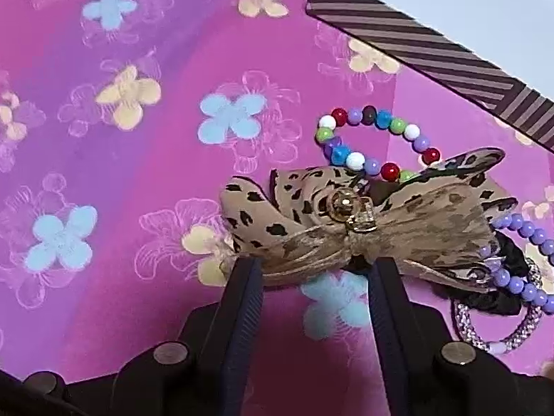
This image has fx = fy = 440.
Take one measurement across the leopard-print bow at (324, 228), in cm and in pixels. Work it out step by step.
Physical size ≈ 11.0 cm
Edges: (231, 234), (491, 219)
Apparent size = √((491 - 231)² + (234 - 219)²) = 260 px
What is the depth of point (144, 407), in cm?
6.1
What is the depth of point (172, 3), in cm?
27.8
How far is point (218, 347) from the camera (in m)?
0.08
